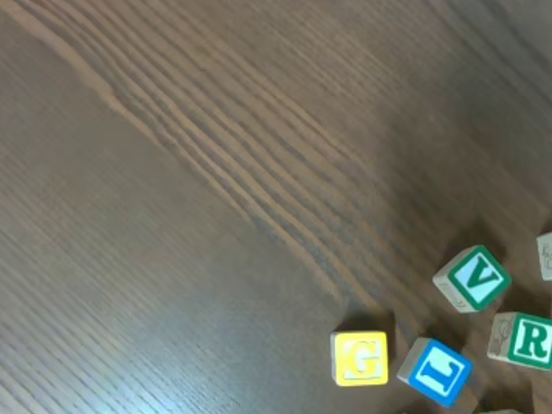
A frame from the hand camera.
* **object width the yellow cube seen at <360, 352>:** 0.031 metres
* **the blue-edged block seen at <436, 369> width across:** 0.036 metres
